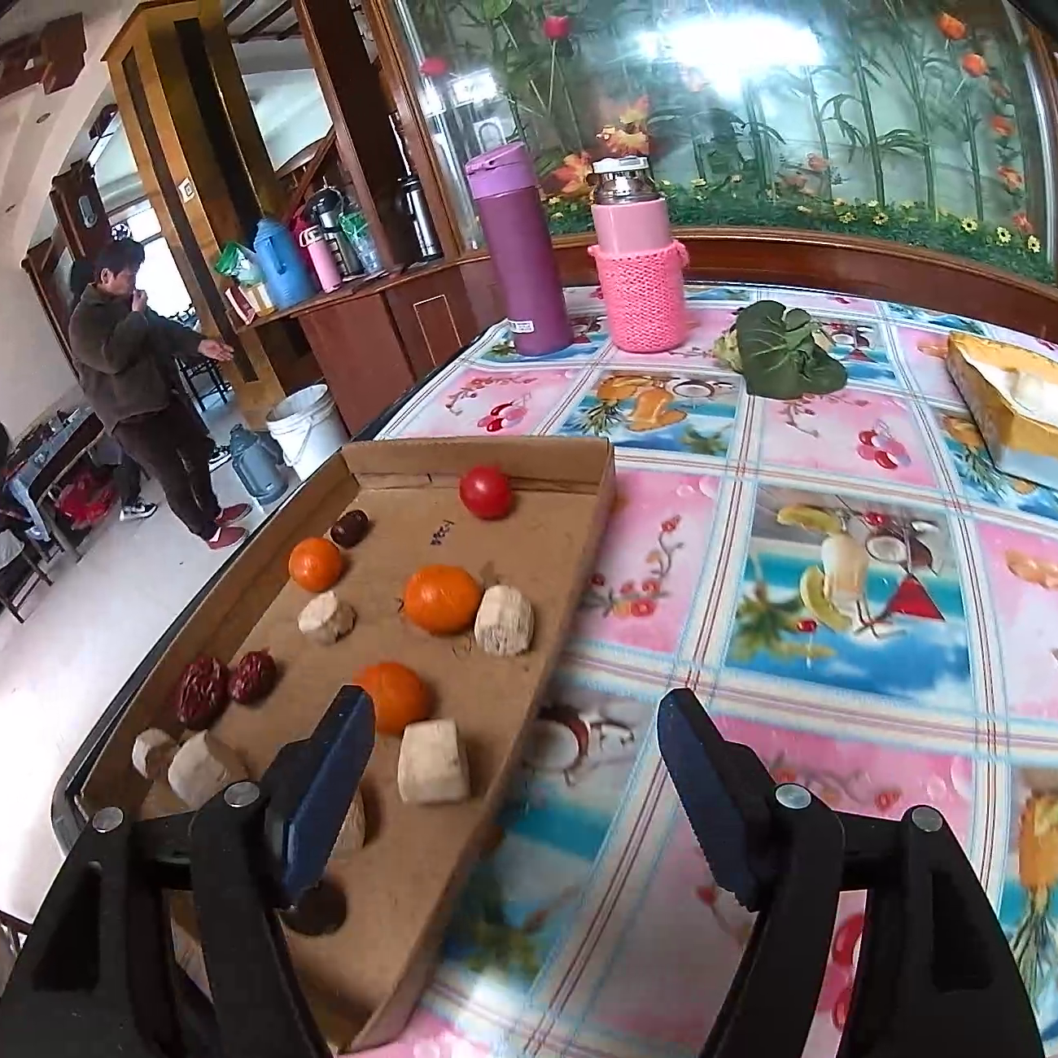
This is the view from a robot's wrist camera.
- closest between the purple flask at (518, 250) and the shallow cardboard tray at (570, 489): The shallow cardboard tray.
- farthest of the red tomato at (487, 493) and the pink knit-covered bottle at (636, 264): The pink knit-covered bottle.
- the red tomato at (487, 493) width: 3.1 cm.
